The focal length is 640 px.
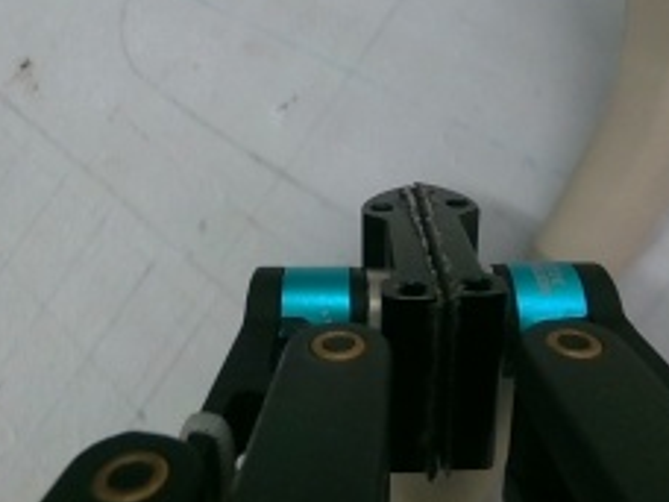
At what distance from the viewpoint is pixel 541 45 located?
0.11m

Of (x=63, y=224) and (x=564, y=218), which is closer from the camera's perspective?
(x=564, y=218)

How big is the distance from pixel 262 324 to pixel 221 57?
0.09 metres

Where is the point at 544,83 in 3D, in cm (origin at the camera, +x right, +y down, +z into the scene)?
(3.8, -3.0, 11.2)

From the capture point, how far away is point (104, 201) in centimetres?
15.0

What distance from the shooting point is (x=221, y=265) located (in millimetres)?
132

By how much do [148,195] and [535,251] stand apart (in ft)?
0.28

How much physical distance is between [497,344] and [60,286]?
0.11 m

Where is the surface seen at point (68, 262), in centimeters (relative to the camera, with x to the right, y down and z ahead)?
(-6.2, 0.3, 15.0)

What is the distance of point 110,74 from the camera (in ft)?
0.53

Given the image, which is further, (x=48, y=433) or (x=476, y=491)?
(x=48, y=433)

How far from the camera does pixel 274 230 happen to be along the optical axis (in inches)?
5.05

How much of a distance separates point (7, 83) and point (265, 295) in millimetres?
138

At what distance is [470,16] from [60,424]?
120 mm

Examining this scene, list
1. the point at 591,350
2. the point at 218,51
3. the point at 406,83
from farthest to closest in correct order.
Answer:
the point at 218,51 → the point at 406,83 → the point at 591,350

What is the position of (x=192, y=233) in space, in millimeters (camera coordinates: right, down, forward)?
(-30, -4, 137)

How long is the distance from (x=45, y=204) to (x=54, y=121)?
2.3cm

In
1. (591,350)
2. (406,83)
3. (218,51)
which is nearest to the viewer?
(591,350)

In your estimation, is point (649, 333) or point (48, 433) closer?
point (649, 333)

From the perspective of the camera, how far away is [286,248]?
0.13 m

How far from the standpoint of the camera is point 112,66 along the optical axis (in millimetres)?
161

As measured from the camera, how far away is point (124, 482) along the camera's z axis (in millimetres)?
55

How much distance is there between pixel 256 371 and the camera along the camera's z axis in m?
0.07
